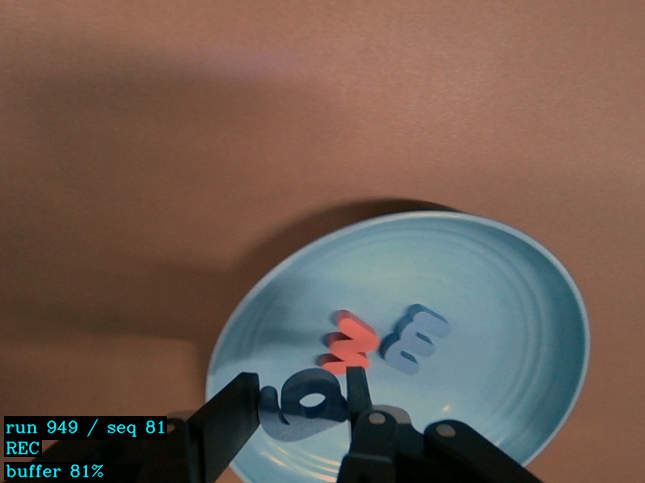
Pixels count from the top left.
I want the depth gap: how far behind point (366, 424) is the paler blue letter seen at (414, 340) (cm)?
about 8.8 centimetres
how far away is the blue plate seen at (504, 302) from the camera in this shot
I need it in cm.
about 20.8 centimetres
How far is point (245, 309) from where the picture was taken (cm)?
about 17.0 centimetres
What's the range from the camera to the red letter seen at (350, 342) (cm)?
about 19.8 centimetres
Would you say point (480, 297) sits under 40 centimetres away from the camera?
yes
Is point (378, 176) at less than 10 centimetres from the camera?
no
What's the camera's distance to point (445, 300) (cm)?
about 20.5 centimetres
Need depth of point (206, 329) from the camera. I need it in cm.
about 20.1 centimetres
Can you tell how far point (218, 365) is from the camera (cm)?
about 18.0 centimetres
